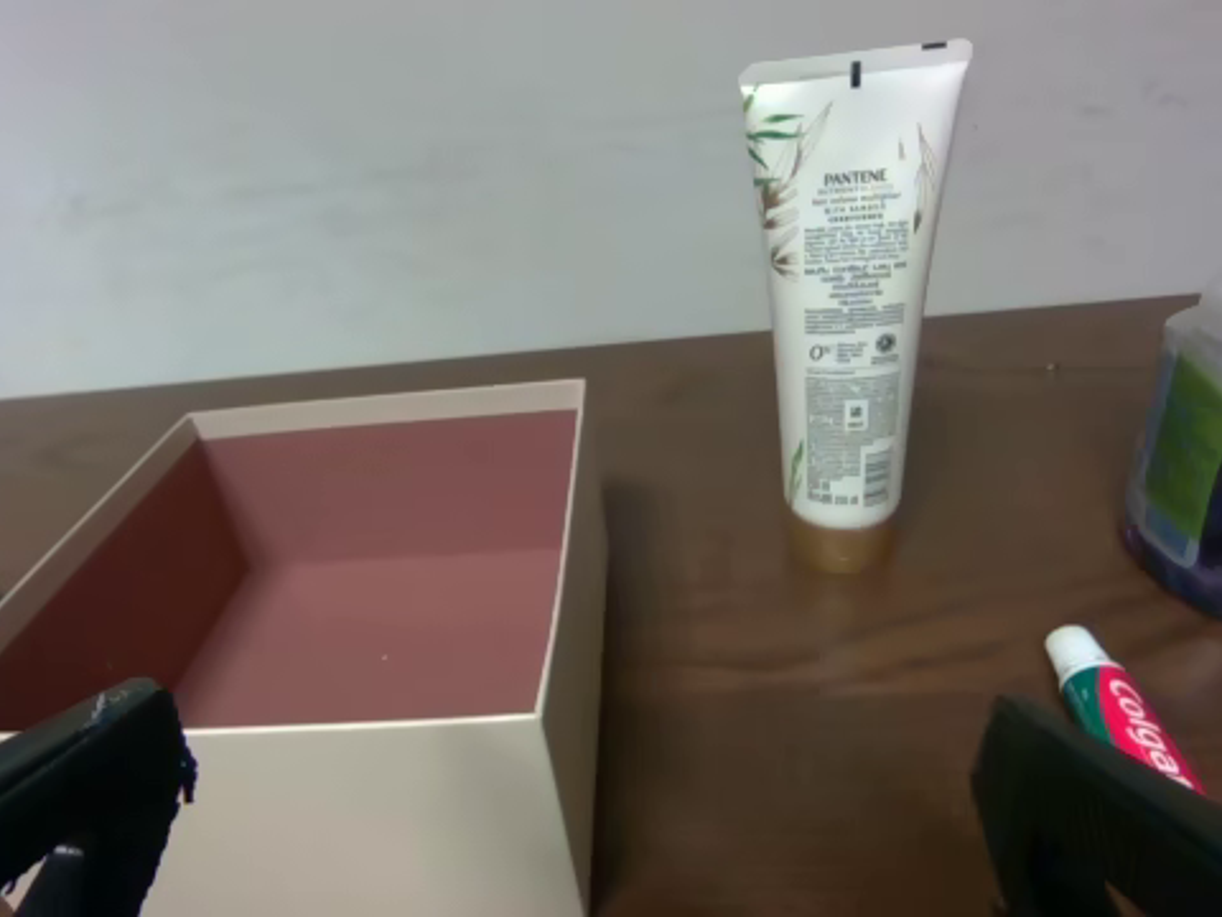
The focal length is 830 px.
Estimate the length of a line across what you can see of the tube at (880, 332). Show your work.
Actual span ≈ 18.0 cm
Edges: (855, 55), (897, 504)
Span in the image = √((897 - 855)² + (504 - 55)²) = 451 px
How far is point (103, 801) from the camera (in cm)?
8.0
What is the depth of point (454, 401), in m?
0.370
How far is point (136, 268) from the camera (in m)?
0.623
